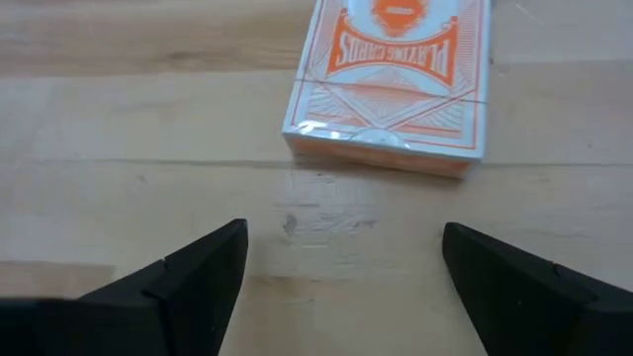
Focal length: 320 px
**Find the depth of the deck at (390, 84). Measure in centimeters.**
That's 11.0 cm.

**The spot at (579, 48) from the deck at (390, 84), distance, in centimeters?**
Just about 7.9 cm.

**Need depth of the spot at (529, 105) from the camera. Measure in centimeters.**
Roughly 11.8 cm from the viewpoint.

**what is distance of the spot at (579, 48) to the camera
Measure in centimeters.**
12.3 cm, roughly.

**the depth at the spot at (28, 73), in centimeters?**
Looks like 15.6 cm.

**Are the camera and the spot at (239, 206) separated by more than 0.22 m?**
No.

